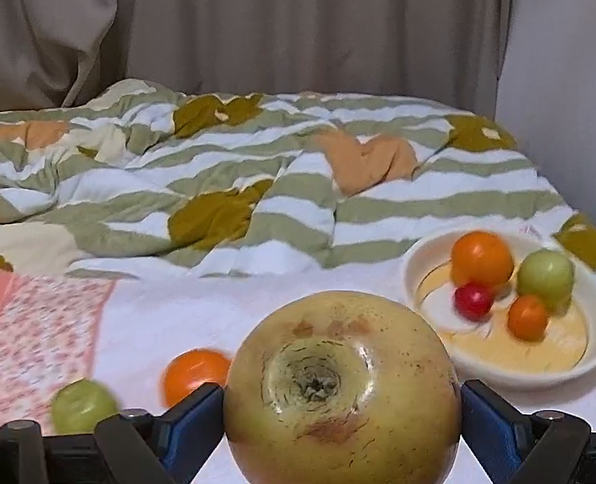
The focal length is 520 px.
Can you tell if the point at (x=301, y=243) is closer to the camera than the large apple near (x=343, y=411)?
Nope
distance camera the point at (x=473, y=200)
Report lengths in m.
0.946 metres
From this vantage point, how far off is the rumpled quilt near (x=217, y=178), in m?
0.979 metres
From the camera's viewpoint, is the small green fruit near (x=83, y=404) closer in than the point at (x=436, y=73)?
Yep
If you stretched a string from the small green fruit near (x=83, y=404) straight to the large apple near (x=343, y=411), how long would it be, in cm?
24.4 centimetres
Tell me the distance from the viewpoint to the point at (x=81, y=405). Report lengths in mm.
301 millimetres
